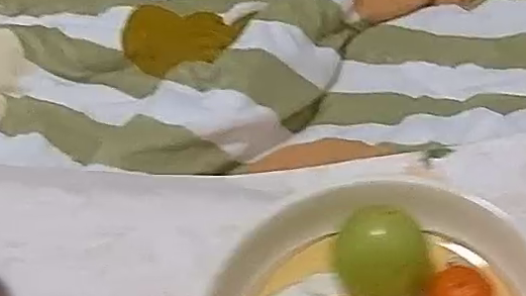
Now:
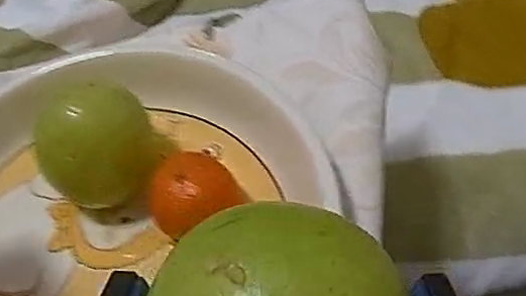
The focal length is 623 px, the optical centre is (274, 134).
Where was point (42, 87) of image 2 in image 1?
[316, 206]
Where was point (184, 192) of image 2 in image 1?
out of view
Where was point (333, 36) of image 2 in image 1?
out of view
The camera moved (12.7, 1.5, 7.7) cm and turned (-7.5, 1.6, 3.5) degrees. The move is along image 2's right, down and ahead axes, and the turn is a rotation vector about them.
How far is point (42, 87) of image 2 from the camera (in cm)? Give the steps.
Match in image 1: (316, 206)
Lens distortion: too large to triangulate
Estimated depth ≈ 28.7 cm
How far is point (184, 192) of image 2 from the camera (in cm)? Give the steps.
Match in image 1: out of view, so can't triangulate
Estimated depth ≈ 23.6 cm
